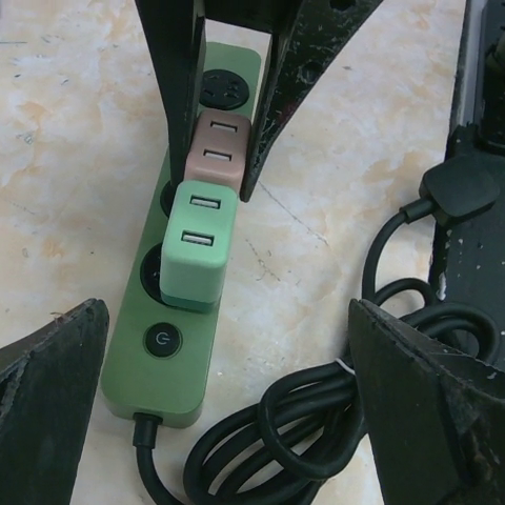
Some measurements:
Is the right half of the image free of the green power strip?
=> yes
If a loop walks image rows from top to bottom, which of the green power strip or the green USB plug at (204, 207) does it hit first?
=> the green USB plug
If this image were projected onto a see-through screen, is the green power strip on the left or right for viewers on the projector's side?
=> left
